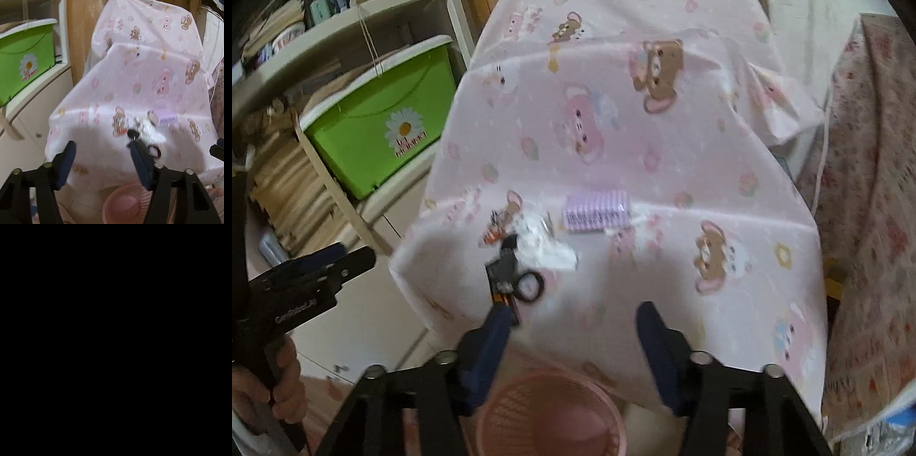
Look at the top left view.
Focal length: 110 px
The front-to-back separation from point x=64, y=172 back to point x=140, y=40 is 28.0 cm.
Of the tabletop near x=140, y=79 and point x=48, y=157, the one in front from the camera's view is point x=48, y=157.
In this image, the depth of point x=101, y=148 is roughly 25.0 cm.
The real-world distance between point x=120, y=82 and the lilac packet near x=167, y=119 is approximately 16.5 cm.
Given point x=33, y=90 and point x=120, y=82, the farther one from the lens is point x=33, y=90.
The lilac packet near x=167, y=119 is at a depth of 29.0 cm.
Between point x=33, y=90 and point x=64, y=172, the distance is 43.4 cm.
The range from the camera to point x=116, y=92 is 30.6 cm.
